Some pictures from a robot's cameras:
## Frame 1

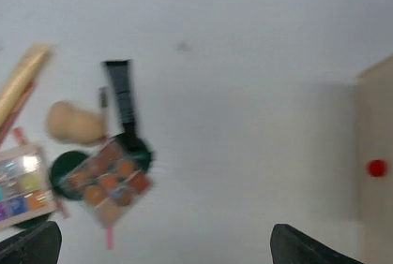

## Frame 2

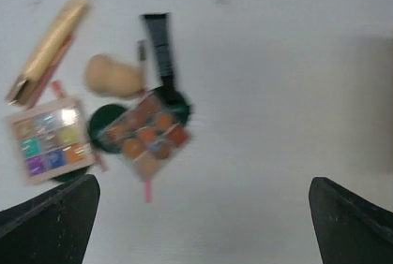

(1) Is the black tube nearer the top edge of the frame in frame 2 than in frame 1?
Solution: yes
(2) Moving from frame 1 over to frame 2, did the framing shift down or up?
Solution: down
